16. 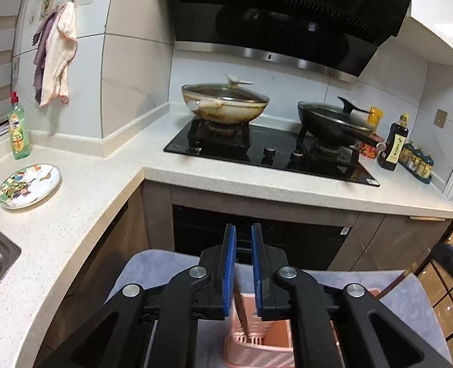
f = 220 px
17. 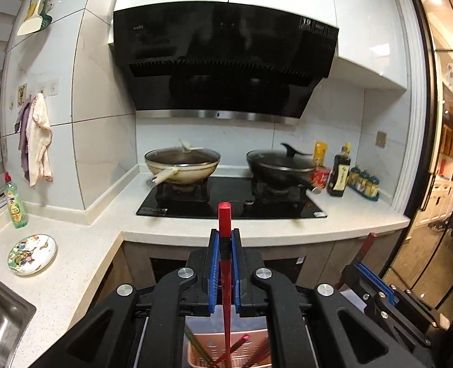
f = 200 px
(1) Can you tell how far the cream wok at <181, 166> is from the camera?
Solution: The camera is separated from the cream wok at <181, 166> by 27.4 inches.
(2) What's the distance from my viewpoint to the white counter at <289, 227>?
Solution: In this image, the depth of the white counter at <289, 227> is roughly 26.5 inches.
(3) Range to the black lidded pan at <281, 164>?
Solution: The black lidded pan at <281, 164> is at a depth of 30.0 inches.
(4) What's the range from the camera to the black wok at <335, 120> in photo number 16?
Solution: The estimated depth of the black wok at <335, 120> in photo number 16 from the camera is 25.2 inches.
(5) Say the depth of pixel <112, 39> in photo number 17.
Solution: Looking through the camera, pixel <112, 39> in photo number 17 is about 20.9 inches away.
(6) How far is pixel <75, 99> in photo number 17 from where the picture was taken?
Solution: The range from the camera to pixel <75, 99> in photo number 17 is 17.6 inches.
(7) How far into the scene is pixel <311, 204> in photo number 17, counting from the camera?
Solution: The z-distance from the camera to pixel <311, 204> in photo number 17 is 32.9 inches.
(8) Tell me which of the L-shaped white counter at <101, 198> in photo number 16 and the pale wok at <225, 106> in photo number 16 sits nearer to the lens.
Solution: Between the L-shaped white counter at <101, 198> in photo number 16 and the pale wok at <225, 106> in photo number 16, the one closer to the camera is the L-shaped white counter.
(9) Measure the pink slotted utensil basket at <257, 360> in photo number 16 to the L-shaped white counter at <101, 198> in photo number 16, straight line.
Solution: The actual distance between the pink slotted utensil basket at <257, 360> in photo number 16 and the L-shaped white counter at <101, 198> in photo number 16 is close to 16.7 inches.
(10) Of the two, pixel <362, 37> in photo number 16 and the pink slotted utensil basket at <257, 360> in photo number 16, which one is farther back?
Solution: Looking at pixel <362, 37> in photo number 16 and the pink slotted utensil basket at <257, 360> in photo number 16, the one further back is pixel <362, 37> in photo number 16.
